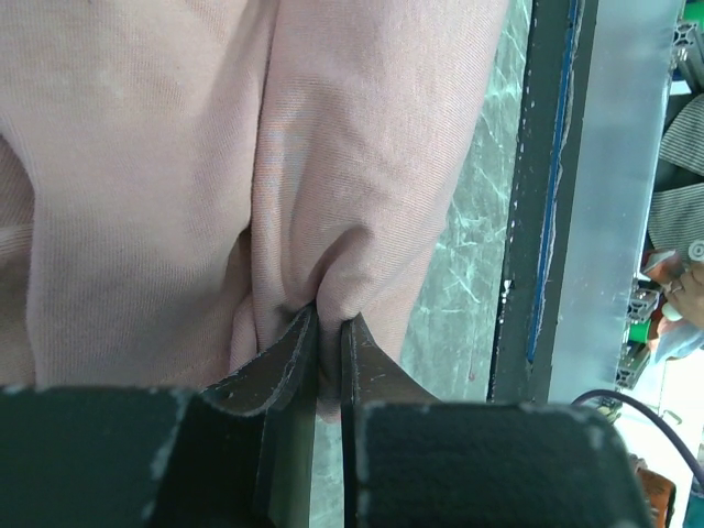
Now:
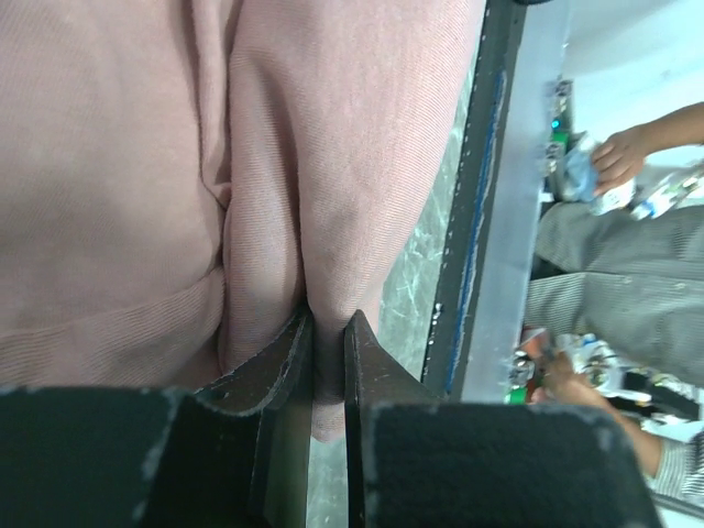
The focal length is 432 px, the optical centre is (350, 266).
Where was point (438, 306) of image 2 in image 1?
[506, 283]
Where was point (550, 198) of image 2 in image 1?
[687, 89]
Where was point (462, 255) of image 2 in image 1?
[538, 217]
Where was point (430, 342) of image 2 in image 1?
[500, 321]
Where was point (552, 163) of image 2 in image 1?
[682, 50]
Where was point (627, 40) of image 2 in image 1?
out of view
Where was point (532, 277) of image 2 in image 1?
[661, 189]
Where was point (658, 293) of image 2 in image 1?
out of view
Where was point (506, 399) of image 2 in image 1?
[624, 336]
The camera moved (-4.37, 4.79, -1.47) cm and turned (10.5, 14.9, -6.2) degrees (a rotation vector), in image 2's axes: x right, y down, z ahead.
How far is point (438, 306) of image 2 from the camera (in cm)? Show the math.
In image 1: (506, 283)
Lens distortion: small
Without the rotation = (506, 283) rotated by (-10.5, -14.9, 6.2) degrees = (383, 371)
Shift in y = 371 - 306 = 65 px
Pixels from centre = 371 - 266 = 105 px
Depth = (focal length * move down - pixels from centre * move ahead) / shift = (432 * 4.79 - 105 * (-1.47)) / 65 = (2069.28 - (-154.35)) / 65 = 2223.63 / 65 = 34.2 cm
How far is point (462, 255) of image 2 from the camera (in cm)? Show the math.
In image 1: (538, 217)
Lens distortion: small
Without the rotation = (538, 217) rotated by (-10.5, -14.9, 6.2) degrees = (415, 311)
Shift in y = 311 - 255 = 56 px
Pixels from centre = 311 - 266 = 45 px
Depth = (focal length * move down - pixels from centre * move ahead) / shift = (432 * 4.79 - 45 * (-1.47)) / 56 = (2069.28 - (-66.15)) / 56 = 2135.43 / 56 = 38.1 cm
